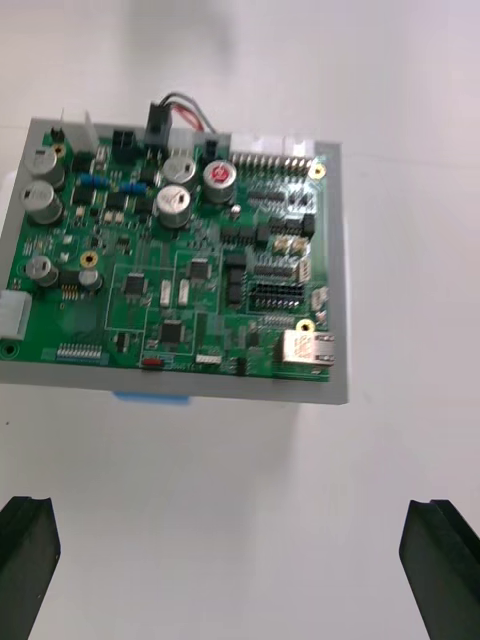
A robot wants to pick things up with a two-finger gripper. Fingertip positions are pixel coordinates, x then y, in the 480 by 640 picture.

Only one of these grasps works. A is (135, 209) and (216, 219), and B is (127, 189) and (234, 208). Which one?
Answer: A

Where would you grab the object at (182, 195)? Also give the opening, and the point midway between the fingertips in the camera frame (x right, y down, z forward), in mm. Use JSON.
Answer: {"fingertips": [[155, 165], [204, 228]], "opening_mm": 50, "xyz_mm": [-31, -71, 222]}

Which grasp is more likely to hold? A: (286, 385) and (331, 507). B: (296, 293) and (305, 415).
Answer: B

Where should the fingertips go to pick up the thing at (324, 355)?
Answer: [[302, 389], [305, 315]]

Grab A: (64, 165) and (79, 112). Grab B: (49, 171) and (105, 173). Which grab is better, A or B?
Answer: A

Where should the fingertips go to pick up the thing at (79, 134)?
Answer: [[53, 151], [112, 127]]

